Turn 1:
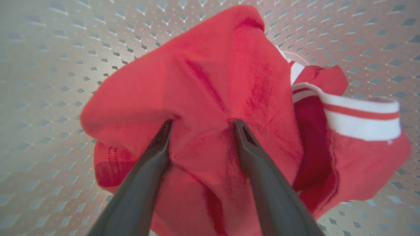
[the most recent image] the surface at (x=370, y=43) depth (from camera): 0.116 metres.
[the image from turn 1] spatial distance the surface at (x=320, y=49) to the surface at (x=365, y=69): 0.040 metres.
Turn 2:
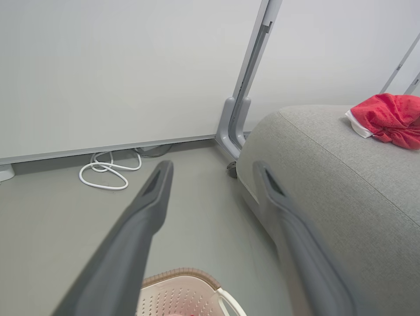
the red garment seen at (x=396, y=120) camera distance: 0.395 metres.
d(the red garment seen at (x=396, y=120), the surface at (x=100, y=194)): 0.739 metres.
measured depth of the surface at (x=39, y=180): 0.615 metres.
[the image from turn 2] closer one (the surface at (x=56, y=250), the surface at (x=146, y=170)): The surface at (x=56, y=250).
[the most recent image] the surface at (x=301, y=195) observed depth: 0.432 metres.
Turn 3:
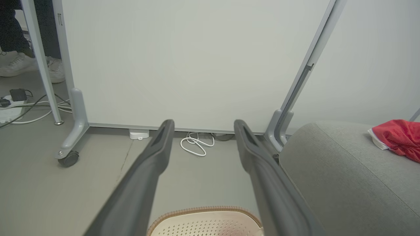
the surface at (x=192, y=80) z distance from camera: 0.693 metres.
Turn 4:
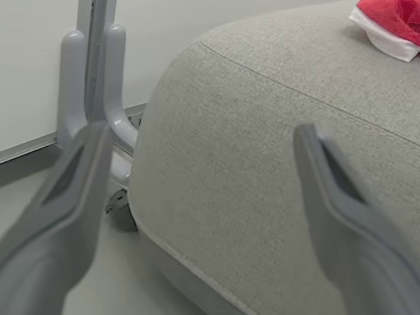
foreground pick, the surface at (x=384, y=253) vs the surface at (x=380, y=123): The surface at (x=384, y=253).
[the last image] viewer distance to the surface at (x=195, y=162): 0.463 metres.
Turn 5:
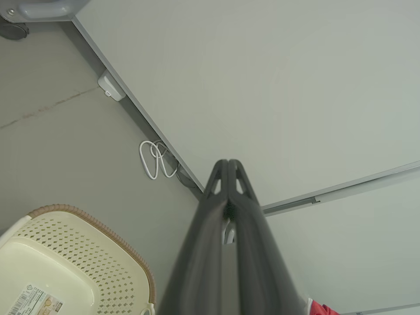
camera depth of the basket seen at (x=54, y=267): 0.451 metres.
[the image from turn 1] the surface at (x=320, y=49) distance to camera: 0.145 metres.
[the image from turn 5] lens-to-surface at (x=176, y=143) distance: 0.831 metres.
